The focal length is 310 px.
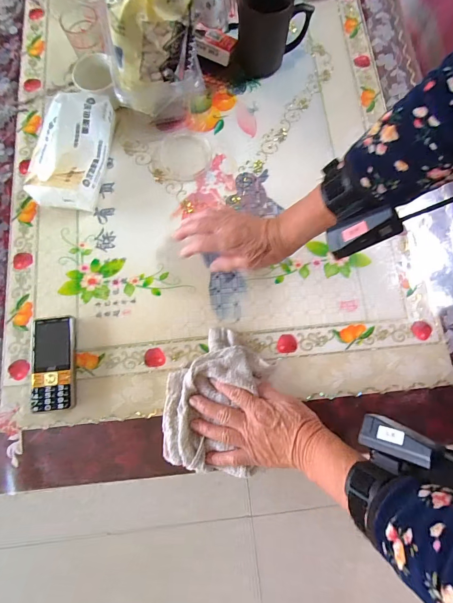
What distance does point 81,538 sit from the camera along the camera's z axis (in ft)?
2.577

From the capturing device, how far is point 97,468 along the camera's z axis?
41.1cm

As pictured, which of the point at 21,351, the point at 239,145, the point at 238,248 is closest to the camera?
the point at 238,248

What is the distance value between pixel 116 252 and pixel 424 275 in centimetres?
47.2

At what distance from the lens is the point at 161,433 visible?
1.370 ft

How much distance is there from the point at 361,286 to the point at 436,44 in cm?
114.9

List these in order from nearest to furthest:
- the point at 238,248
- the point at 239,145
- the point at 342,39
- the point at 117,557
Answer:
1. the point at 238,248
2. the point at 239,145
3. the point at 342,39
4. the point at 117,557

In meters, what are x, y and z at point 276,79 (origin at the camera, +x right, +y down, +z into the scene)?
(0.089, -0.395, 0.556)

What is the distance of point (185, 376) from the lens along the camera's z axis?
419mm

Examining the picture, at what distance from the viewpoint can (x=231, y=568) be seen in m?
0.791

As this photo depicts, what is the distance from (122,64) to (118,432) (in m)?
0.510

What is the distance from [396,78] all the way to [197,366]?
622 millimetres

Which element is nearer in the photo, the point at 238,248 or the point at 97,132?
the point at 238,248

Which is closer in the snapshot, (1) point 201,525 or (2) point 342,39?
(2) point 342,39

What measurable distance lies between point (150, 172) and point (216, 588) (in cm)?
98.1

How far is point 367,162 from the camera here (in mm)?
293

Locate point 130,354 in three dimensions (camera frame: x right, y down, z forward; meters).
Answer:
(-0.136, 0.076, 0.446)

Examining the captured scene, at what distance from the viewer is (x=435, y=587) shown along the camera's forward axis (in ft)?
0.663

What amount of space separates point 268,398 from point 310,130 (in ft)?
1.480

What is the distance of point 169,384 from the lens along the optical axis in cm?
42.6

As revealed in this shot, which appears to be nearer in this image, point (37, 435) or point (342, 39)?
point (37, 435)

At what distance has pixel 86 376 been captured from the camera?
438mm

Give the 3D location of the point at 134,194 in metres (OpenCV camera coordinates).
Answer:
(-0.149, -0.174, 0.507)
